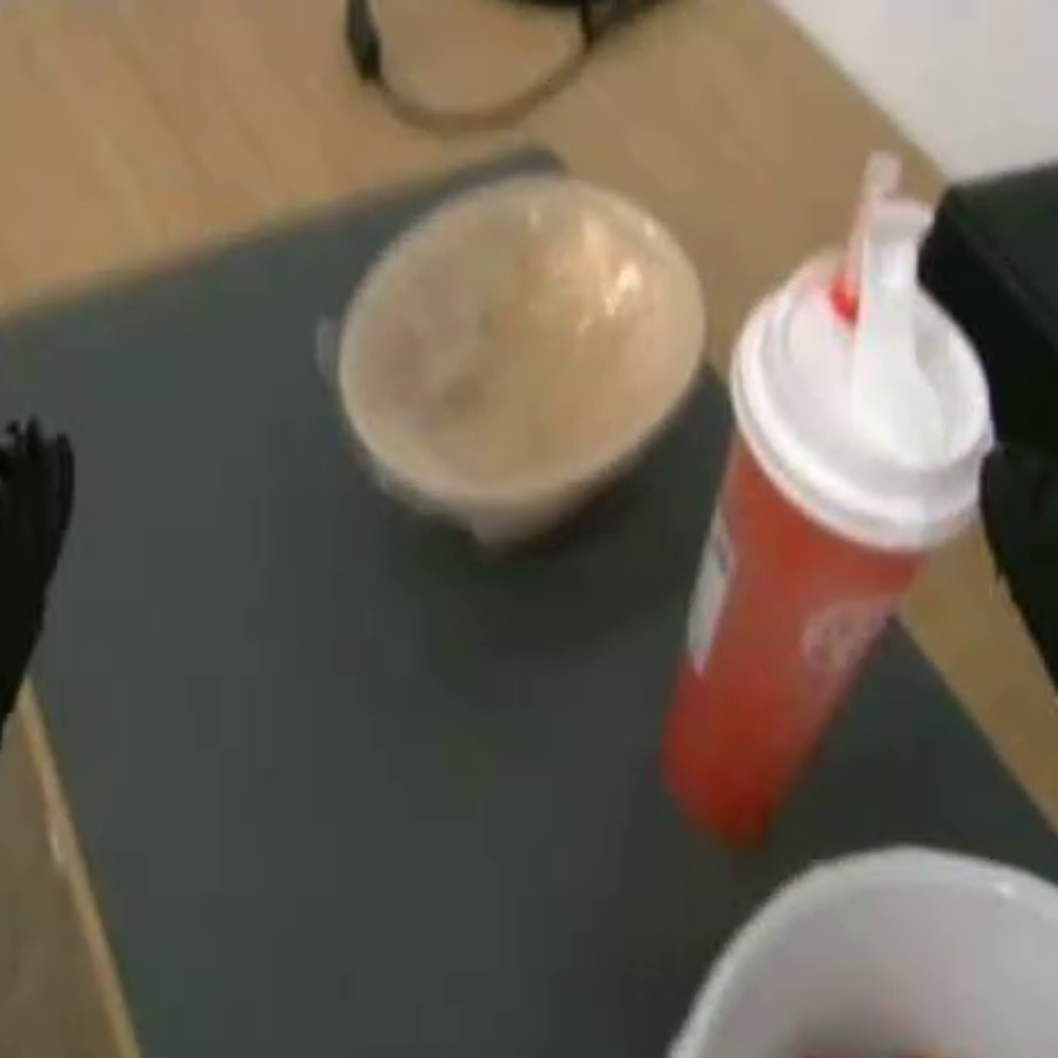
For the cup seen at column 855, row 398, the width is 75 mm.
The white bowl seen at column 901, row 951 lies at a distance from the cup seen at column 855, row 398 of about 159 mm.
Measured from the camera, the cup seen at column 855, row 398 is 363 mm away.
From the viewpoint of this photo, the white bowl seen at column 901, row 951 is 404 mm away.
